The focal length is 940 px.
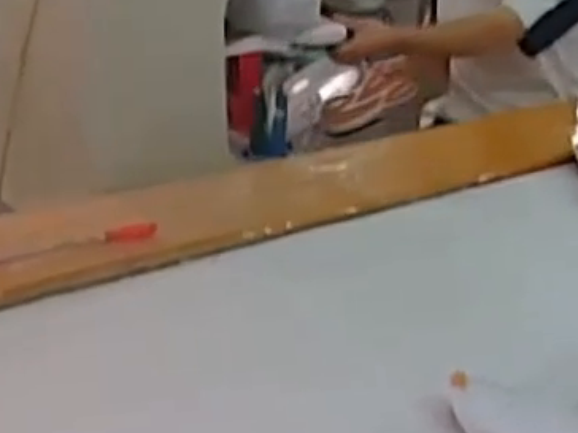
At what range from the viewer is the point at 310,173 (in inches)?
63.98

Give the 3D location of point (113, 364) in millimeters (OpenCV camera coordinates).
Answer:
(-191, 162, 1011)

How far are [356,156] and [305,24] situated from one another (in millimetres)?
247

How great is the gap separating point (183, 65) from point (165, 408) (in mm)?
779

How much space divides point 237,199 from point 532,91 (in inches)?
23.73

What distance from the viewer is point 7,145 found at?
166.8 cm

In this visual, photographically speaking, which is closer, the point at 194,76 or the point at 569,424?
the point at 569,424

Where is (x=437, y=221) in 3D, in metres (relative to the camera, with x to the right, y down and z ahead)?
(0.205, 0.009, 1.395)

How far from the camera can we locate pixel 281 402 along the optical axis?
39.36 inches

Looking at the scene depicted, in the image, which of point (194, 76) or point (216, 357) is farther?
point (194, 76)

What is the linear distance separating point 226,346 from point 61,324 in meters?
0.195

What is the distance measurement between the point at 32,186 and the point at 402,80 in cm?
77.6

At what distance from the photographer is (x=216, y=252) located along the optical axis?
131.2 cm

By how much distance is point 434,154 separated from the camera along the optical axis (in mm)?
1666

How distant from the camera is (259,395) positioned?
1.004 m

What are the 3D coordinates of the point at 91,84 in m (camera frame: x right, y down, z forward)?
(-0.343, -0.231, 1.625)

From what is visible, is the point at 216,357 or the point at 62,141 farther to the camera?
the point at 62,141

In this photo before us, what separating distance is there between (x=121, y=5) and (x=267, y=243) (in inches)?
19.90

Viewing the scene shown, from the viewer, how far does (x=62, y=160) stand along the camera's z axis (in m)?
1.678

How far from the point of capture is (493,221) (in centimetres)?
140.7

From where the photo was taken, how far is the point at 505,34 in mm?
1777
